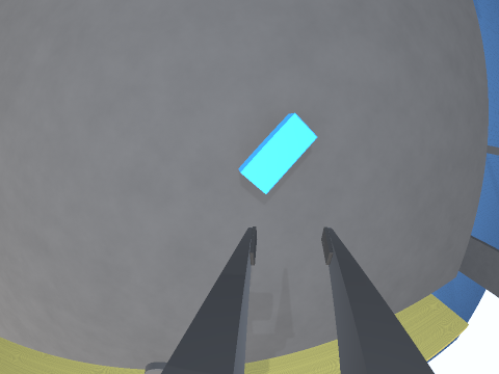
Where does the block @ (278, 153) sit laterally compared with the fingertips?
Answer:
0.7 cm to the left
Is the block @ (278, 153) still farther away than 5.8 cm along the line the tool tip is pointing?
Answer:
Yes
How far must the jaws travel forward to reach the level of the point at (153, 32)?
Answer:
~14.4 cm
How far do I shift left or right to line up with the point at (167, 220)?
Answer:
13.3 cm to the left
